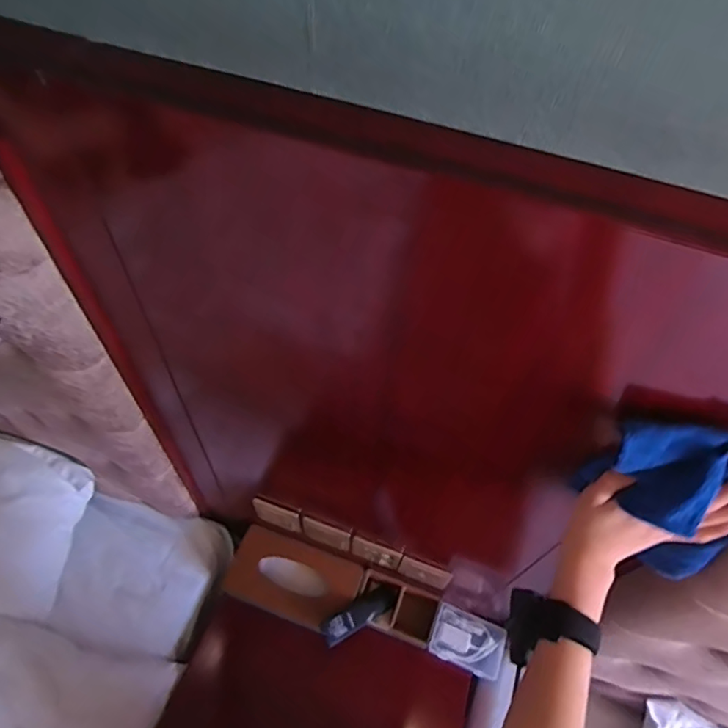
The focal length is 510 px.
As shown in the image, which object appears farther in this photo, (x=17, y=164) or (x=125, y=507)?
(x=125, y=507)

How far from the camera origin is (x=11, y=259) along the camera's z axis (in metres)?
0.472

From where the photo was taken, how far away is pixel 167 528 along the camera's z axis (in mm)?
1069

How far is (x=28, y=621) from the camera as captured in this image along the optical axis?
100.0 centimetres

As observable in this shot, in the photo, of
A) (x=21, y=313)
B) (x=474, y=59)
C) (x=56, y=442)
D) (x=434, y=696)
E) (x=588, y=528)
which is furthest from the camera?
(x=434, y=696)

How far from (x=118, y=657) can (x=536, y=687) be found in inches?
33.47

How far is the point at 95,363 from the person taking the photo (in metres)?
0.622

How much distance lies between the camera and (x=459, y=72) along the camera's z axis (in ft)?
1.007

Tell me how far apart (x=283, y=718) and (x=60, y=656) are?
1.940 feet

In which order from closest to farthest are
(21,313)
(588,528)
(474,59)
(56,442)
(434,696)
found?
(474,59)
(588,528)
(21,313)
(56,442)
(434,696)

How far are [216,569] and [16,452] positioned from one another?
444mm

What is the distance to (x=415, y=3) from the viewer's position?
0.286 meters

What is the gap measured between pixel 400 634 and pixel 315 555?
0.698ft

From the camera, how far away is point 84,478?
93.5 cm

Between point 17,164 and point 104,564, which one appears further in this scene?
point 104,564

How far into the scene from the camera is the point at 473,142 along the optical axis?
344mm

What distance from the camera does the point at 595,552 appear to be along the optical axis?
46.7 centimetres

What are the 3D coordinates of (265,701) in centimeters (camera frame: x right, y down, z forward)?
(-24.2, 82.5, 124.9)

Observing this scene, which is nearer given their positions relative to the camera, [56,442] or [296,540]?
[56,442]

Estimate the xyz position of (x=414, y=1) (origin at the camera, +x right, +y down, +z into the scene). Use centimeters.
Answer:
(2.8, -20.3, 28.6)

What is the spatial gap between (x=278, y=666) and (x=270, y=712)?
0.403 ft

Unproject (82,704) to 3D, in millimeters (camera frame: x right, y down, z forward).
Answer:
(-488, 591, 885)

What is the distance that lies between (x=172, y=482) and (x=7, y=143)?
25.61 inches
